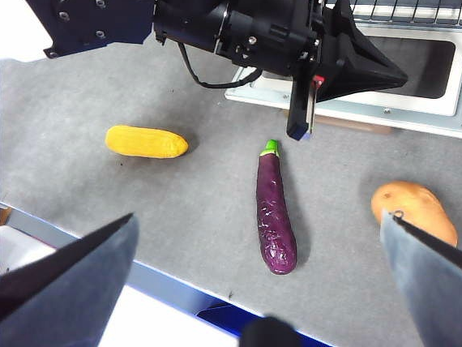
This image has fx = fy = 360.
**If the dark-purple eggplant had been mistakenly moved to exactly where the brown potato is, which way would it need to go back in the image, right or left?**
left

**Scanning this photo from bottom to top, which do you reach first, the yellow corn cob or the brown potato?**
the brown potato

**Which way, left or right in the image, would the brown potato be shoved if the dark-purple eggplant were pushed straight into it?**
right

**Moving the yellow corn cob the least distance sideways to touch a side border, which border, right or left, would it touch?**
left

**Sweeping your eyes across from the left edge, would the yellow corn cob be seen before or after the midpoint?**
before

